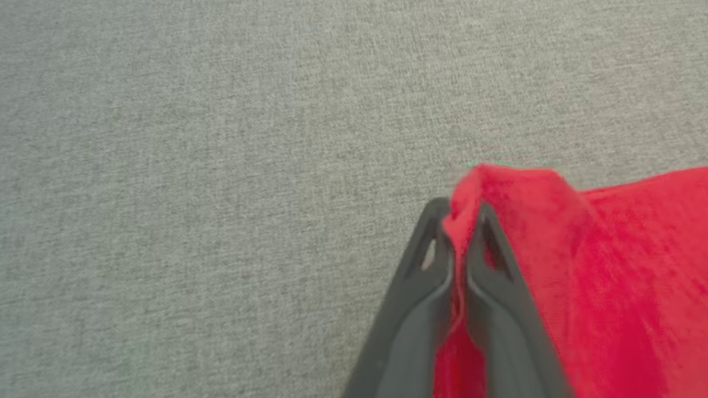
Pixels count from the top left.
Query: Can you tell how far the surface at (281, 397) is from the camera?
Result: 133 millimeters
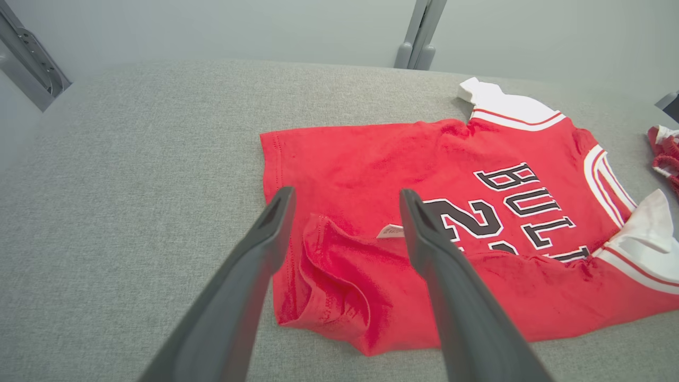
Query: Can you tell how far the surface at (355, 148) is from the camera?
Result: 270 millimeters
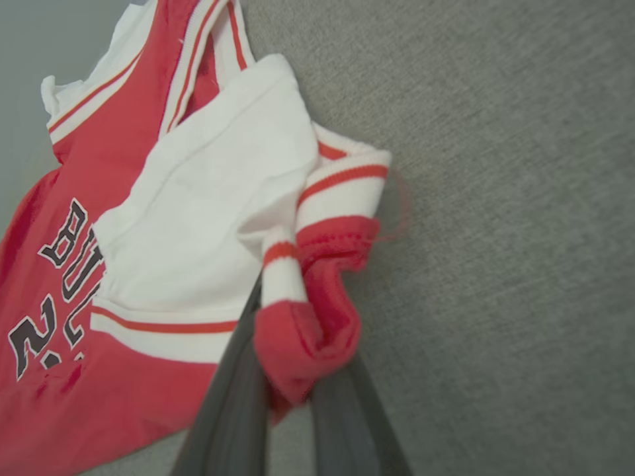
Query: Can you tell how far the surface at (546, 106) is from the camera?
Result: 91 millimeters
